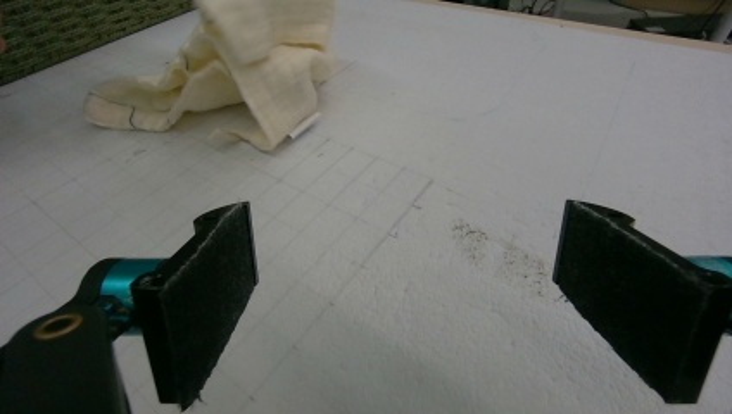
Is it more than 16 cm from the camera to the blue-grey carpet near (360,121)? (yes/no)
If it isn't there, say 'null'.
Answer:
null
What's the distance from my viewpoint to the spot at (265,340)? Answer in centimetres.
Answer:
15.5 cm
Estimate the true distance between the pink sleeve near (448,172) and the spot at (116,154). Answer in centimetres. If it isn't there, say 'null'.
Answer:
null
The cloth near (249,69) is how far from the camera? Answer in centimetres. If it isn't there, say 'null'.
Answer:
22.9 cm
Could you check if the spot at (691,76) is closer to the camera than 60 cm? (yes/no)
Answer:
Yes
